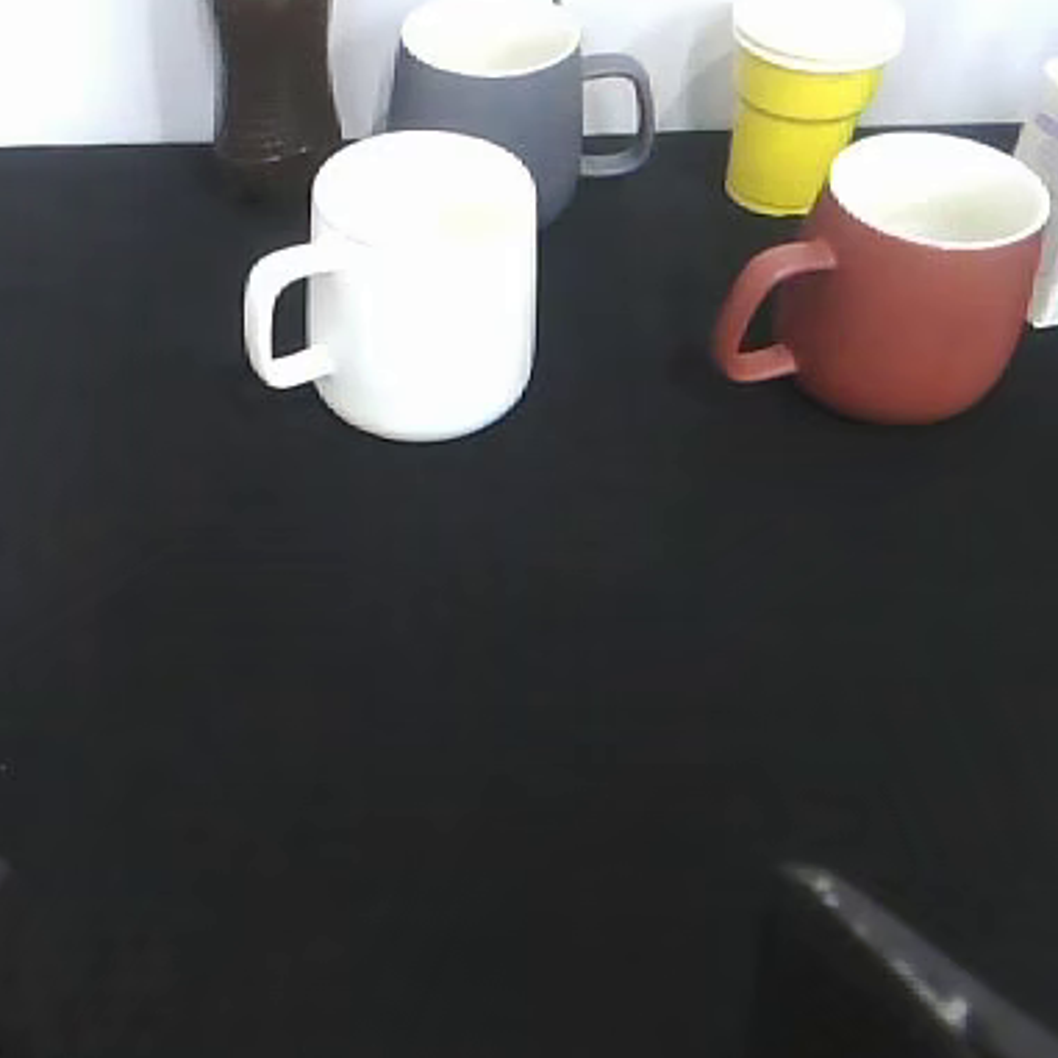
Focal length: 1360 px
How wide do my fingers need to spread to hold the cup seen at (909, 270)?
8.4 centimeters

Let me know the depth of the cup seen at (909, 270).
47.7 centimeters

